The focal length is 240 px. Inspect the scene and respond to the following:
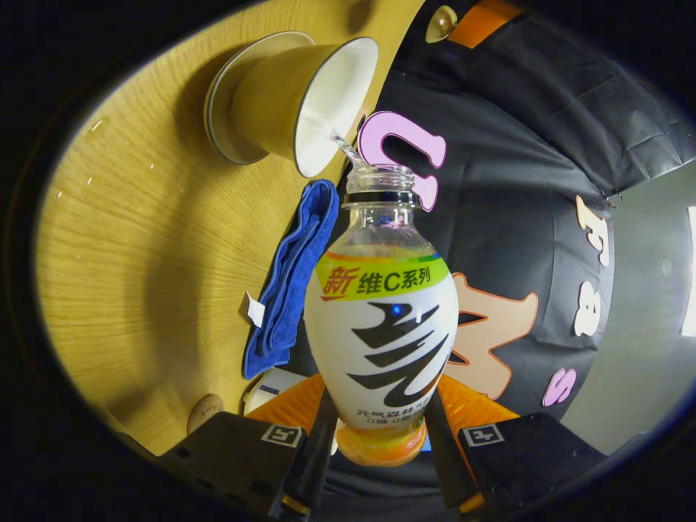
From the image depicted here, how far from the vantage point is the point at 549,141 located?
0.571 meters

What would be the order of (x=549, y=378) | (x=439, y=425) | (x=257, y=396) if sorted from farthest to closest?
(x=549, y=378)
(x=257, y=396)
(x=439, y=425)

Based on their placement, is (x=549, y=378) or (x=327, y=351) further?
(x=549, y=378)

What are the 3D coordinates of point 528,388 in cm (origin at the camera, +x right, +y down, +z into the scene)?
(61.8, 52.5, 52.2)

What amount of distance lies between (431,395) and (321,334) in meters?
0.060

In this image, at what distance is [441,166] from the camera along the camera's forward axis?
65.4 cm

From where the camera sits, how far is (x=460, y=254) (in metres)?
0.591

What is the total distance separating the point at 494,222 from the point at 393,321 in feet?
2.349

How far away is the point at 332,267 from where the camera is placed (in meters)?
0.076

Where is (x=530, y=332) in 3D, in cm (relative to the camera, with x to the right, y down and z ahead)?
(56.0, 25.5, 53.2)

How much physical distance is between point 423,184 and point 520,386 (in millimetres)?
847

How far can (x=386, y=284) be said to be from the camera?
68 mm

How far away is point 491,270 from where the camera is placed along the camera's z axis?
1.883ft

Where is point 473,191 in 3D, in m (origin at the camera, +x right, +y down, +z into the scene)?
(0.393, -0.257, 0.638)

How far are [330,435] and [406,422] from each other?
1.36 inches

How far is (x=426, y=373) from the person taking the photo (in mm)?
70

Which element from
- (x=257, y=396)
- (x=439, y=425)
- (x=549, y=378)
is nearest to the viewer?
(x=439, y=425)

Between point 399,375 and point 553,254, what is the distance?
862 millimetres

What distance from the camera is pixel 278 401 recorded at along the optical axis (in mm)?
86

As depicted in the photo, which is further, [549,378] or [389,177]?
[549,378]

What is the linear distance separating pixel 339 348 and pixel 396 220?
54mm

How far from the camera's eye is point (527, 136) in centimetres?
59.3

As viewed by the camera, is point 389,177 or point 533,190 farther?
point 533,190
